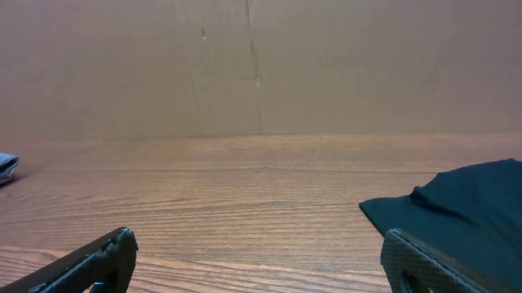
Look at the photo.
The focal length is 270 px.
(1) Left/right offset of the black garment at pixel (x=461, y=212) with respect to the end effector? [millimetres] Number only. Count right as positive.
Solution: +259
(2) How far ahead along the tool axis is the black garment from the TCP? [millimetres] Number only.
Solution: 201
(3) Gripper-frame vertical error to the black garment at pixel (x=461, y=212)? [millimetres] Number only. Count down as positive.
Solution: +147
